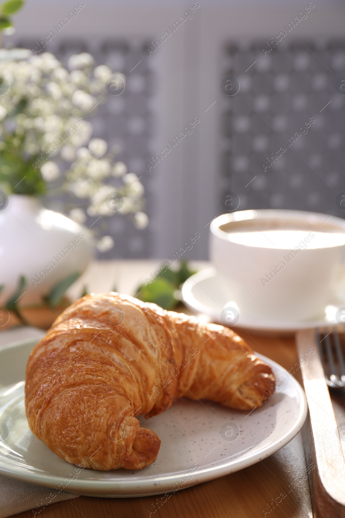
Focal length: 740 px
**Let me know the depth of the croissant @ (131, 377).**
Approximately 405 mm

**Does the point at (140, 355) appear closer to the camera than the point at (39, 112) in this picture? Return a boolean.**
True

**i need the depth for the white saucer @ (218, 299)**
Approximately 588 mm

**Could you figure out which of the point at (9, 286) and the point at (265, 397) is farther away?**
The point at (9, 286)

